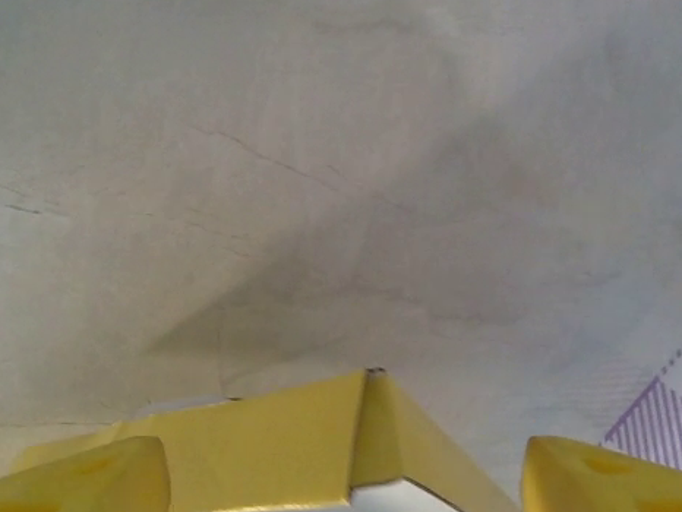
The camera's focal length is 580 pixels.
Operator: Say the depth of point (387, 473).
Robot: 4.5 in
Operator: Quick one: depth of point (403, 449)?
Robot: 4.7 in
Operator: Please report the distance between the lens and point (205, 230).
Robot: 7.8 in
